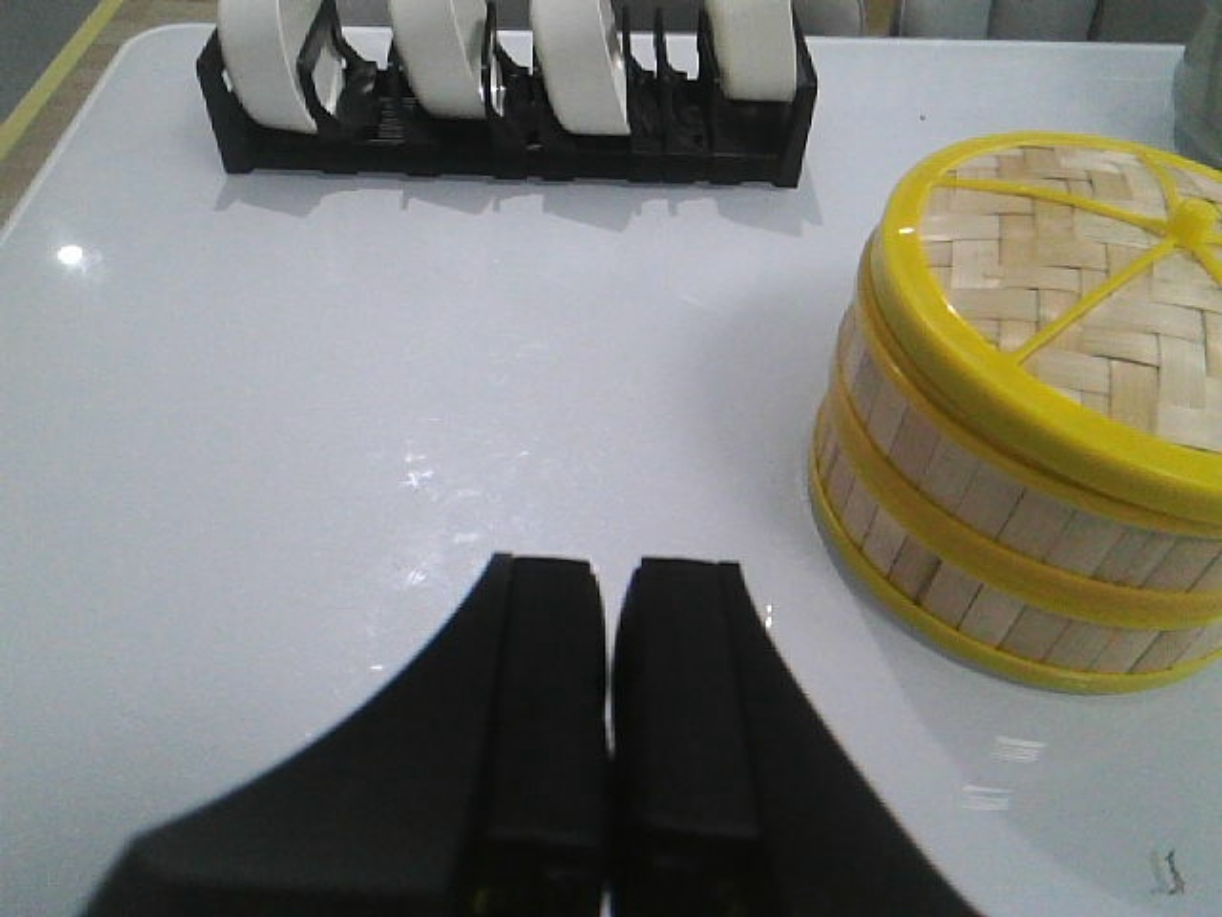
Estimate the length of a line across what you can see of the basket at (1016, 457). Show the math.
True size ≈ 24.6 cm
Edges: (1015, 134), (1015, 677)
Size in the image = 677 − 134 = 543 px
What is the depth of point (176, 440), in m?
0.488
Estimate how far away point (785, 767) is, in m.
0.080
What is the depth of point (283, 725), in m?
0.388
